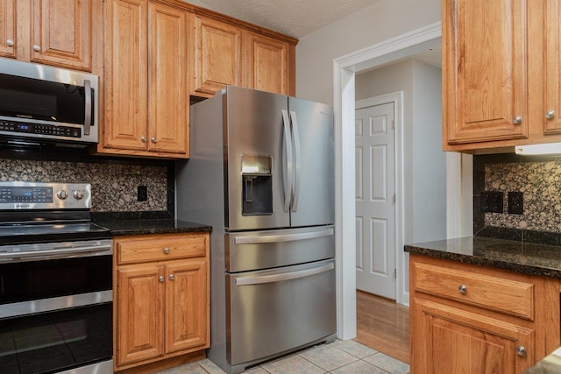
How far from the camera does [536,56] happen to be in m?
1.59

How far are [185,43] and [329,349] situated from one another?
2452mm

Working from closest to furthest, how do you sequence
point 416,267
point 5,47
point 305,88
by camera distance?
1. point 416,267
2. point 5,47
3. point 305,88

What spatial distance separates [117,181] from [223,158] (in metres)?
0.91

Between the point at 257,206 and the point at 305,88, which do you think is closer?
the point at 257,206

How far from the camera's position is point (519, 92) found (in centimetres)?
164

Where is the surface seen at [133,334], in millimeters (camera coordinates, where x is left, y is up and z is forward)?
(875, -878, 2205)

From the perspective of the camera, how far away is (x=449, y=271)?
161 cm

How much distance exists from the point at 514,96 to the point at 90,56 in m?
2.38

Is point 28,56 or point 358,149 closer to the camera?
point 28,56

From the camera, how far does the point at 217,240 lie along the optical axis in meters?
2.44

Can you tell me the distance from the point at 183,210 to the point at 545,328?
7.57ft

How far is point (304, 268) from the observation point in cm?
264

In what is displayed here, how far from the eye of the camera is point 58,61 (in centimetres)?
222

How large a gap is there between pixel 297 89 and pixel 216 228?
1.51 m

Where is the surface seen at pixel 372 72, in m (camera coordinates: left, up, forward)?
(-1.03, 1.29, 4.15)

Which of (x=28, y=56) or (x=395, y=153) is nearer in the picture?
(x=28, y=56)

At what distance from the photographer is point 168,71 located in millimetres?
2596

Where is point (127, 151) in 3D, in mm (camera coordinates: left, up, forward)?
(1017, 239, 2459)

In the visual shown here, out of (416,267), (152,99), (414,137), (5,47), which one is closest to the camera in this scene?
(416,267)

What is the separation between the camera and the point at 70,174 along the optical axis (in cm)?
253

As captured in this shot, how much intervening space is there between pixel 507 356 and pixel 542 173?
949 mm

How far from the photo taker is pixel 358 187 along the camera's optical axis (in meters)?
4.28
